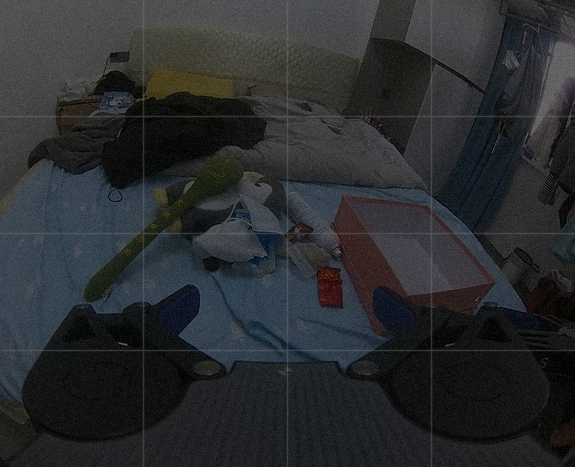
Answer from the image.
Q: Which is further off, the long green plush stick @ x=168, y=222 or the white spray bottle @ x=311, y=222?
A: The white spray bottle
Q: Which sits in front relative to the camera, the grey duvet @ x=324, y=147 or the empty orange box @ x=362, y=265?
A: The empty orange box
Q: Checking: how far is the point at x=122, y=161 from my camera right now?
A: 655 millimeters
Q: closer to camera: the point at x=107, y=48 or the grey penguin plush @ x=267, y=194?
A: The grey penguin plush @ x=267, y=194
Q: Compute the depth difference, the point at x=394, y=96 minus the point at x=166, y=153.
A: 1388 millimeters
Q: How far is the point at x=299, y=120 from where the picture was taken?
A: 1289 millimeters
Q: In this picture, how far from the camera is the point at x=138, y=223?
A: 580 millimeters
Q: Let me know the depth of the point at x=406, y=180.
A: 1133 millimeters
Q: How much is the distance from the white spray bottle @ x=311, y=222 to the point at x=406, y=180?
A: 691 millimeters
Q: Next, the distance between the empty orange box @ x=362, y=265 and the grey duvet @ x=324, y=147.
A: 564 millimeters
